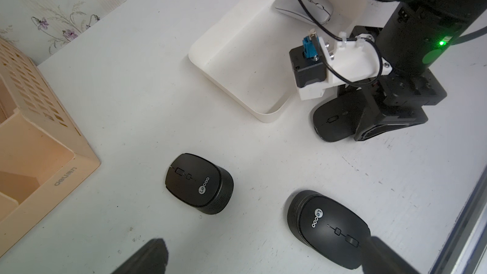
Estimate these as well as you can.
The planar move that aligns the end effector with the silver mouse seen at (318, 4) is 97 mm right and 110 mm up.
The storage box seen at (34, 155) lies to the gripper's left.
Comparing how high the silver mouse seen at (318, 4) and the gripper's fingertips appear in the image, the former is higher.
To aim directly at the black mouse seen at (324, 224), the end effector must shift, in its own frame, down.
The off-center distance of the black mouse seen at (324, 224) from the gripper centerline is 68 mm right.
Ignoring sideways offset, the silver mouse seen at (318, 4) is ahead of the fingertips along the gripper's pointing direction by 367 mm.
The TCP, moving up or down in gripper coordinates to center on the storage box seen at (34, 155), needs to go 73 mm down.
